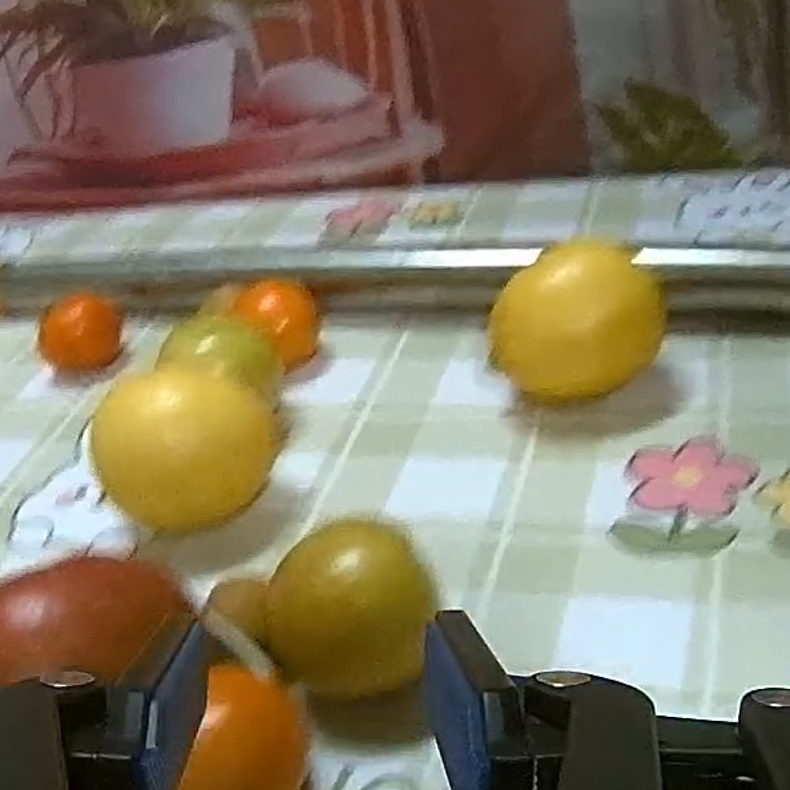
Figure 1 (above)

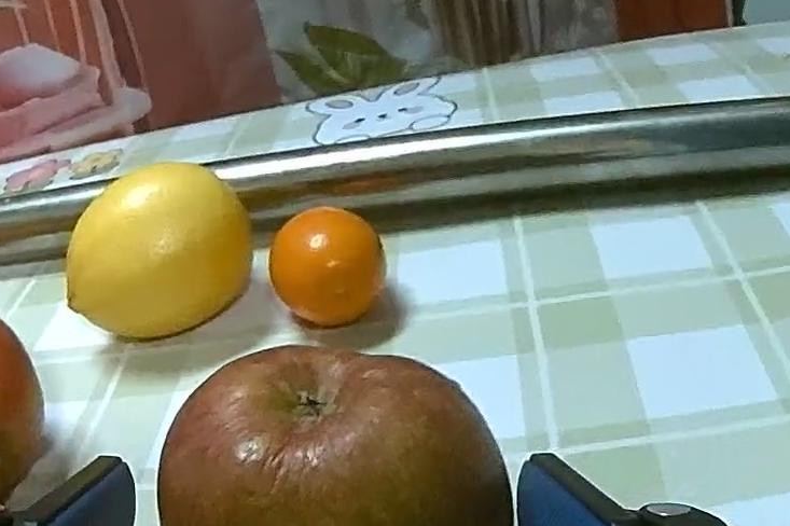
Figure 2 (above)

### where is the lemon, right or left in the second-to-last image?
right

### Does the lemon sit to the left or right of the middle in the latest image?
left

